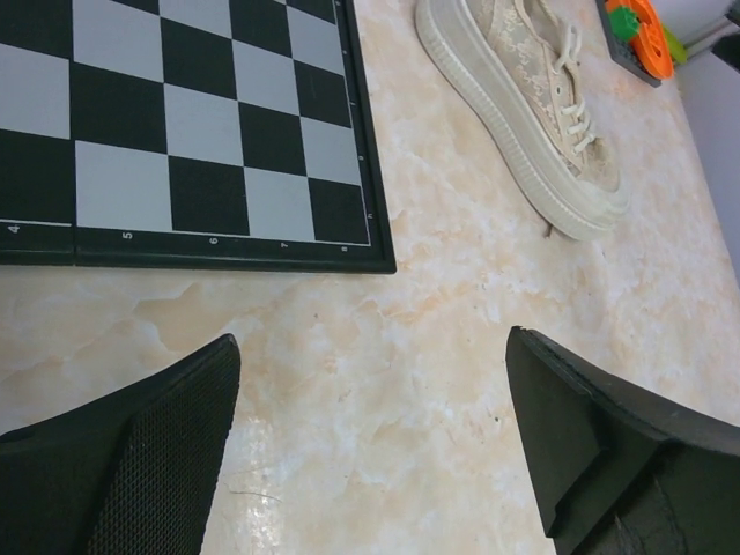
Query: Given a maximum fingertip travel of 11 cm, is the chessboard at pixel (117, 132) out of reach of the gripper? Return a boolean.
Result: True
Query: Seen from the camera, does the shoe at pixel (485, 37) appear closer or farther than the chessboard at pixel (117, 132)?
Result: Farther.
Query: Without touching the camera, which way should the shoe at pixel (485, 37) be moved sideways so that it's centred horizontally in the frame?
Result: Left.
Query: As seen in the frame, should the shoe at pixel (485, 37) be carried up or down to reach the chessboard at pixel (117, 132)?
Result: Down.
